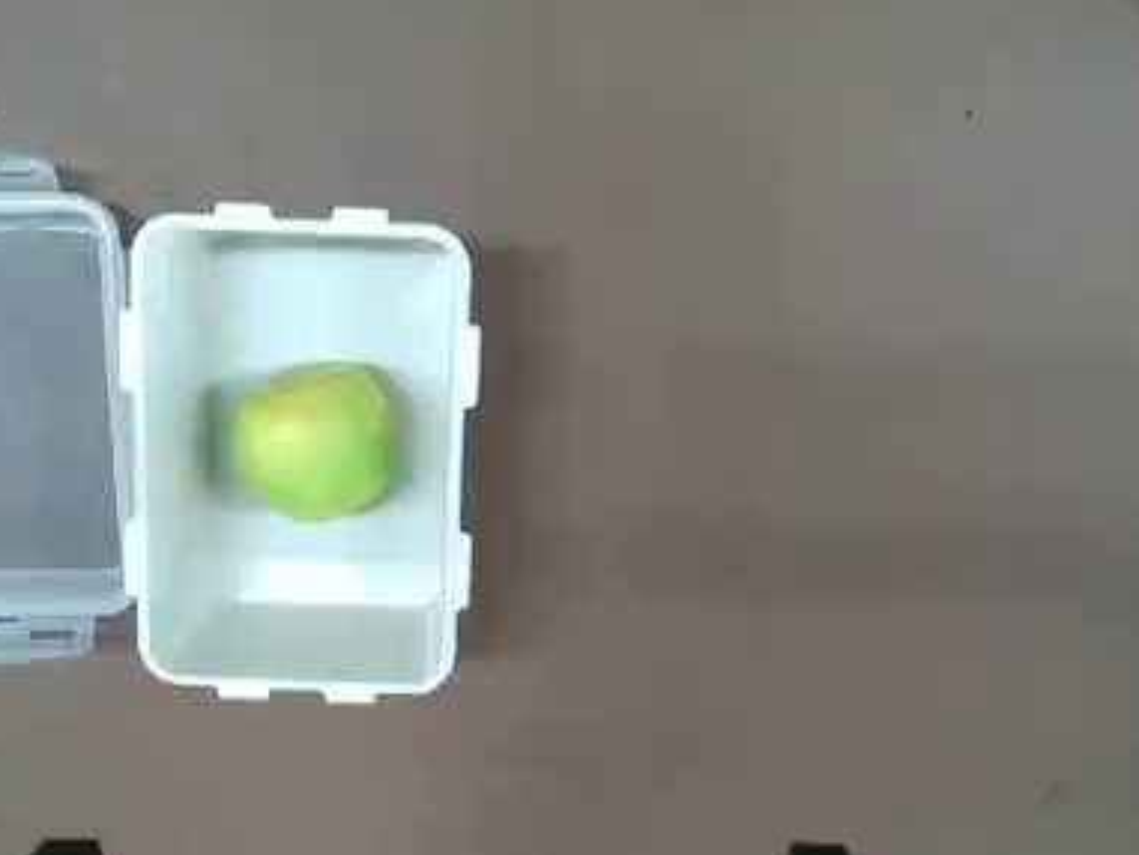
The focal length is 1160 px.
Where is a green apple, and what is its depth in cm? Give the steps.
Pixel: (312, 437)
Endpoints: (231, 442), (396, 442)
Apparent span = 396 - 231 = 165 px
Physical span ~ 7.6 cm
Distance = focal length * physical span / apparent span = 1160 * 7.6 / 165 = 53.4 cm
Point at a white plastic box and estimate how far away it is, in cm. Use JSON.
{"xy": [13, 461], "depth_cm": 62.8}
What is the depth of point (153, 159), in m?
0.595
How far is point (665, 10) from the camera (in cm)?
58.5
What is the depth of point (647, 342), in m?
0.621
